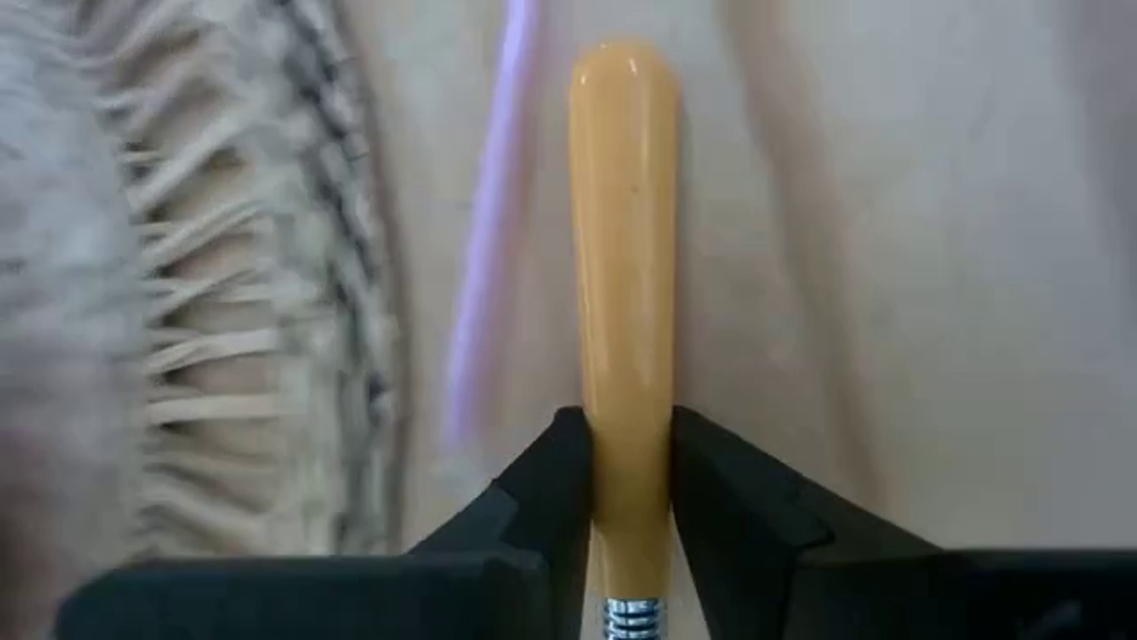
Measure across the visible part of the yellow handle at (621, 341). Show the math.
True span ≈ 1.4 cm
Opposite edges: (581, 341), (674, 341)
Apparent span = 674 - 581 = 93 px
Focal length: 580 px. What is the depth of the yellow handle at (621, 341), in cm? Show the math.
Depth = focal length * true span / apparent span = 580 * 1.4 / 93 = 8.7 cm
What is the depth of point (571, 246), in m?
0.096
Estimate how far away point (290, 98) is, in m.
0.107
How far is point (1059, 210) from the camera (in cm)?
8.3
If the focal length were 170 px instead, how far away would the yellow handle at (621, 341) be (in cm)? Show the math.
Depth = focal length * true span / apparent span = 170 * 1.4 / 93 = 2.6 cm
